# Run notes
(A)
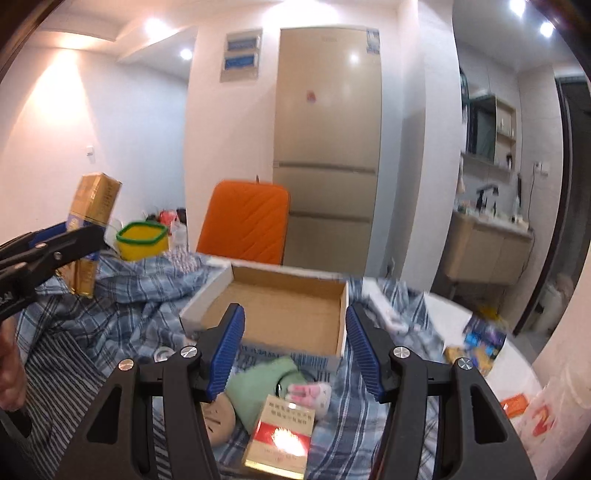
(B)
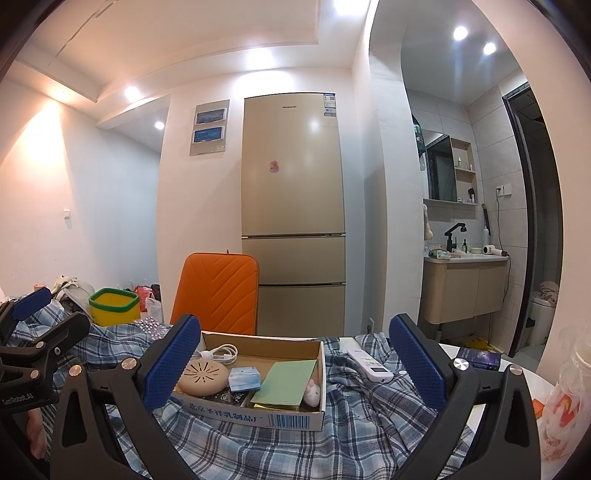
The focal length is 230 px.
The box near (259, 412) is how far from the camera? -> 8.3 inches
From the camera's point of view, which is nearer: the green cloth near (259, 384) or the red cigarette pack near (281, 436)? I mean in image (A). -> the red cigarette pack
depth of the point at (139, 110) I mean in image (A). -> 79.3 inches
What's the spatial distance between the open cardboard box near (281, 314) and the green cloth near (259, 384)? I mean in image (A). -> 6.5 inches
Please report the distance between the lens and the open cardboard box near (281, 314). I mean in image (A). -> 15.1 inches
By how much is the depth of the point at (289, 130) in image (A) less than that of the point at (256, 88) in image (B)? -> 22.2 inches
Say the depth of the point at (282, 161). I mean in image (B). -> 42.9 inches
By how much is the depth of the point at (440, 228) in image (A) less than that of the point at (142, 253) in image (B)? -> 69.4 inches
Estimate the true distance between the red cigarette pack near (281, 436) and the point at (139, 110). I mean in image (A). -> 132.9 inches
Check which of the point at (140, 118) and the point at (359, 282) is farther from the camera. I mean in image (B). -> the point at (140, 118)
